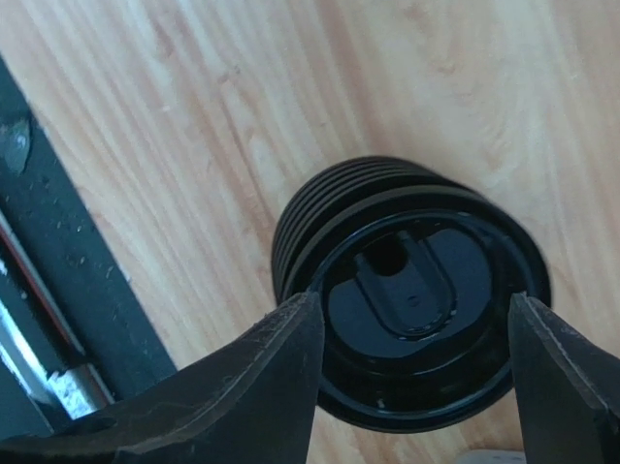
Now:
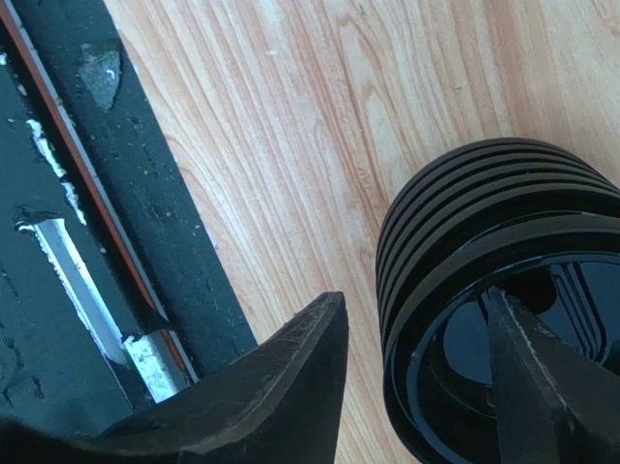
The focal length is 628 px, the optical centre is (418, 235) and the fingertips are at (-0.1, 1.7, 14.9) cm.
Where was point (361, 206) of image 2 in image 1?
[254, 230]
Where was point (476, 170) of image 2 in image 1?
[344, 181]
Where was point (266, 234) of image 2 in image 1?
[174, 264]
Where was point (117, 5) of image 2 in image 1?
[27, 81]
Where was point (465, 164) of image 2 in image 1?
[334, 178]
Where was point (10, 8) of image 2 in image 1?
out of view
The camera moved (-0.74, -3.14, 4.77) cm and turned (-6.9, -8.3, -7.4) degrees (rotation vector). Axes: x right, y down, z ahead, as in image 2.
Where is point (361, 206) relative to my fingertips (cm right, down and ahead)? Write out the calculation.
Match in image 1: (254, 230)
Lens distortion: small
Corrected for the turn = (254, 230) rotated by (6.9, 8.3, 7.4) degrees = (354, 140)
Parallax in y = 140 - 206 = -66 px
Pixels from centre = 140 - 235 = -95 px
Depth = (focal length * move down - pixels from centre * move ahead) / parallax = (628 * (-3.14) - (-95) * 4.77) / (-66) = (-1971.92 - (-453.15)) / (-66) = -1518.77 / (-66) = 23.0 cm
Right of the camera = (x - centre x) * depth / focal length = (361 - 418) * 23.0 / 628 = -2.1 cm
Down from the camera = (y - centre y) * depth / focal length = (206 - 235) * 23.0 / 628 = -1.1 cm
From the fingertips = (right, down, depth) - fingertips = (-2.1, -1.1, 23.0) - (-0.1, 1.7, 14.9) = (-2.0, -2.8, 8.1) cm
Between the fingers? no
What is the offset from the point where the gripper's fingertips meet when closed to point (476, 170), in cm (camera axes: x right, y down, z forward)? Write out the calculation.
Match in image 1: (344, 181)
Lens distortion: small
Corrected for the turn = (344, 181) rotated by (6.9, 8.3, 7.4) degrees = (447, 101)
Parallax in y = 101 - 170 = -69 px
Pixels from centre = 101 - 235 = -134 px
Depth = (focal length * move down - pixels from centre * move ahead) / parallax = (628 * (-3.14) - (-134) * 4.77) / (-69) = (-1971.92 - (-639.18)) / (-69) = -1332.74 / (-69) = 19.3 cm
Right of the camera = (x - centre x) * depth / focal length = (476 - 418) * 19.3 / 628 = 1.8 cm
Down from the camera = (y - centre y) * depth / focal length = (170 - 235) * 19.3 / 628 = -2.0 cm
From the fingertips = (right, down, depth) - fingertips = (1.8, -2.0, 19.3) - (-0.1, 1.7, 14.9) = (1.9, -3.7, 4.4) cm
Between the fingers? no
